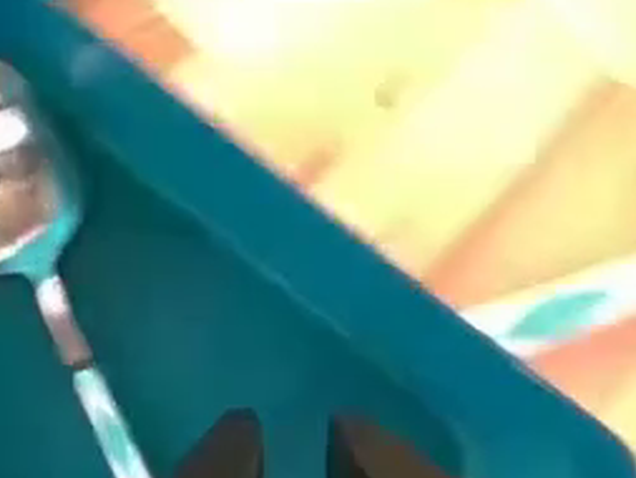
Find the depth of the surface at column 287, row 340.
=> 20 centimetres, roughly.
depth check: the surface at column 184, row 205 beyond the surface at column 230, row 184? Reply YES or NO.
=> YES
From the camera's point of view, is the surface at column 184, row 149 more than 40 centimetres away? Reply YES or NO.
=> NO
